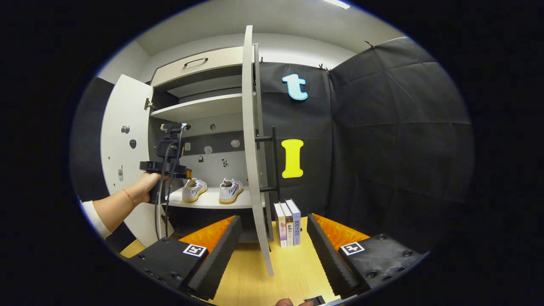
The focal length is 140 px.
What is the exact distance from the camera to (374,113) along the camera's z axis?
24.51 inches

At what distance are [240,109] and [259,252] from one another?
2.646ft

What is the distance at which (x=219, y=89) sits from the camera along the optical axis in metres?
0.656

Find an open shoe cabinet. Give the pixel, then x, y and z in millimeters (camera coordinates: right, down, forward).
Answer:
(199, 63), at (-306, -441, 383)

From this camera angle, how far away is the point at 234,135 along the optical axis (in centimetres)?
72.5

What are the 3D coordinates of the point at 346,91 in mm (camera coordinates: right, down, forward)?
(563, -560, 819)

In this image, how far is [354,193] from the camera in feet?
2.743

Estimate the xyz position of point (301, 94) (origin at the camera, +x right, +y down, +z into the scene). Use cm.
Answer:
(23.1, -56.6, 97.3)

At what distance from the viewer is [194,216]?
633 millimetres

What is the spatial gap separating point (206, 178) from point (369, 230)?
115.9cm

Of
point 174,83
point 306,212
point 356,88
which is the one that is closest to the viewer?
point 174,83

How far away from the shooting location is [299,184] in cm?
104.5

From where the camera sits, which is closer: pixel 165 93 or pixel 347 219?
pixel 165 93

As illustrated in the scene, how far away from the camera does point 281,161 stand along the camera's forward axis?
1.004 metres

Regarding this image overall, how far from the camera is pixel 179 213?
1.892 feet

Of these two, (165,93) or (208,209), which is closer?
(165,93)

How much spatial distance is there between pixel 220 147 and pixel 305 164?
0.642m

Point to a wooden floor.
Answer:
(250,276)

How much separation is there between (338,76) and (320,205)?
1290 mm
